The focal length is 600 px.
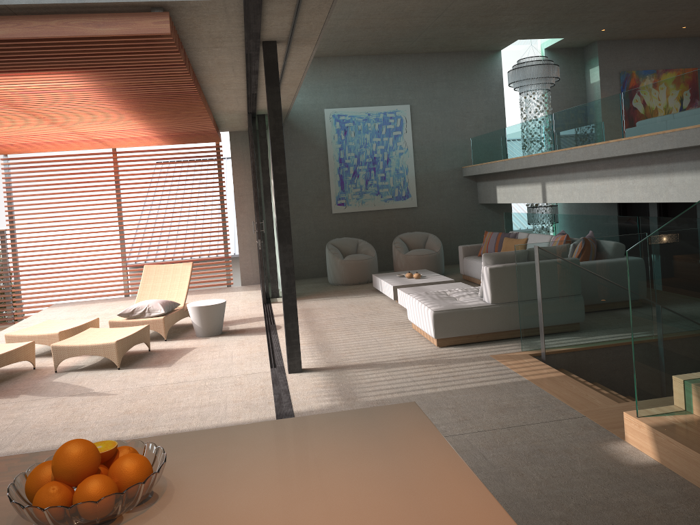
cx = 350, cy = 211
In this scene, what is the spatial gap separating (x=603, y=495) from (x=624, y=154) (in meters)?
4.95

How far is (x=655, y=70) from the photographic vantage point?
12.4 m

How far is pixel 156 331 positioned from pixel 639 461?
5.52m

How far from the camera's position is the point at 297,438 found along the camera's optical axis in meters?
1.60

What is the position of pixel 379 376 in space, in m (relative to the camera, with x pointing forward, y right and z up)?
(5.10, 0.25, -1.39)

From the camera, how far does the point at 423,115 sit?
12.2 meters

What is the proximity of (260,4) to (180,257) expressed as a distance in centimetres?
807

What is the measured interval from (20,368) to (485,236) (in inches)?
268

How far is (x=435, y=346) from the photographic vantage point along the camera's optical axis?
5949 millimetres

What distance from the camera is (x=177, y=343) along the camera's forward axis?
23.1 feet

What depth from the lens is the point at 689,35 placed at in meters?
12.3

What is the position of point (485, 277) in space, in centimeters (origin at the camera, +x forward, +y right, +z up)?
(598, 134, -65)

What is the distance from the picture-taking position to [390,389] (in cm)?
474

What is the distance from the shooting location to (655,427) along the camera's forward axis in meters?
3.24

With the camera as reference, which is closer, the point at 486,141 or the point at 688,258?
the point at 688,258

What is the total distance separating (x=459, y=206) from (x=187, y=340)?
6793mm

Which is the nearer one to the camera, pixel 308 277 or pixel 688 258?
pixel 688 258

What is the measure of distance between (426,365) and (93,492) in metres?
4.36

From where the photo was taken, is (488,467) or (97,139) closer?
(488,467)

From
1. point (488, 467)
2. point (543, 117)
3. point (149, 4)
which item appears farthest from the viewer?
point (543, 117)

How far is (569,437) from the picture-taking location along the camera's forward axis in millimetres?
3607

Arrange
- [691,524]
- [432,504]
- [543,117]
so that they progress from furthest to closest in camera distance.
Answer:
1. [543,117]
2. [691,524]
3. [432,504]

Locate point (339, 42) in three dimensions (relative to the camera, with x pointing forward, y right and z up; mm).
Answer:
(10824, -190, 3030)
